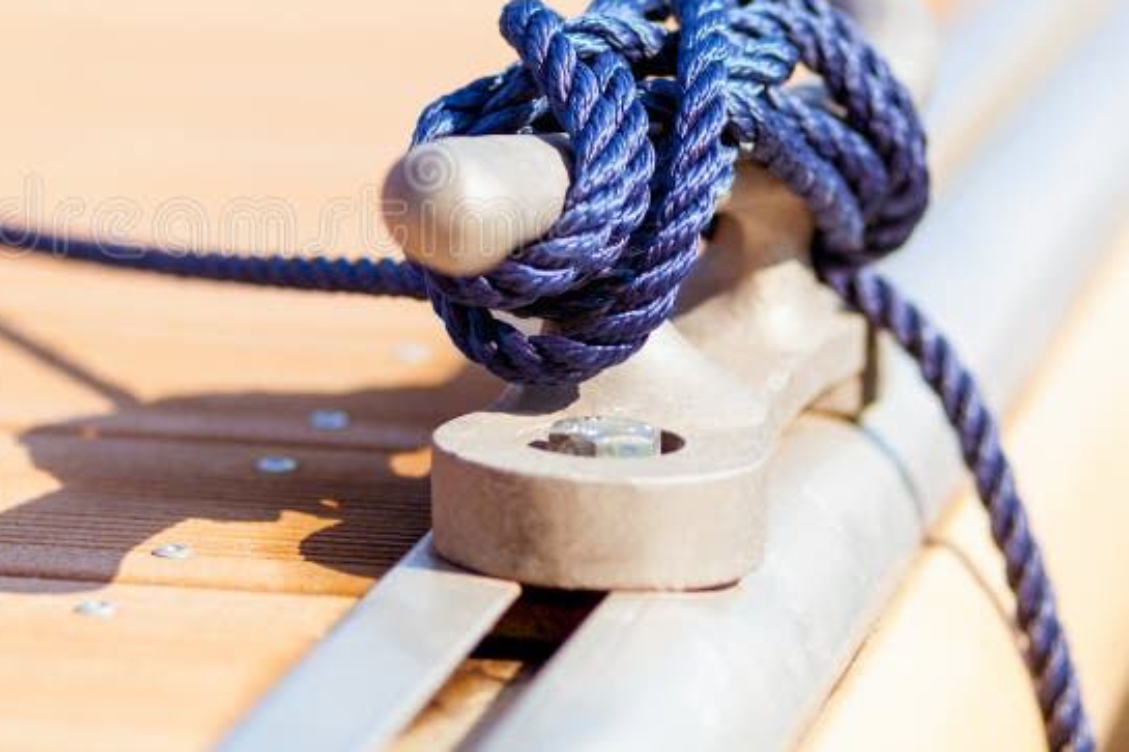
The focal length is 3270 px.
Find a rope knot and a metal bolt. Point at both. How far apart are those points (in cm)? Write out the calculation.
Rope knot: at (674, 156), depth: about 66.1 cm
Metal bolt: at (605, 438), depth: about 66.1 cm
Offset across the image: about 5.9 cm
Depth offset = 66.1 - 66.1 = 0.0 cm
Total distance = sqrt(offset across the image^2 + depth offset^2) = sqrt(5.9^2 + 0.0^2) = 5.9 cm
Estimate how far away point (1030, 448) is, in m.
0.85
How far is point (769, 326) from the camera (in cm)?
73.7
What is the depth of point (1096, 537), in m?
0.87
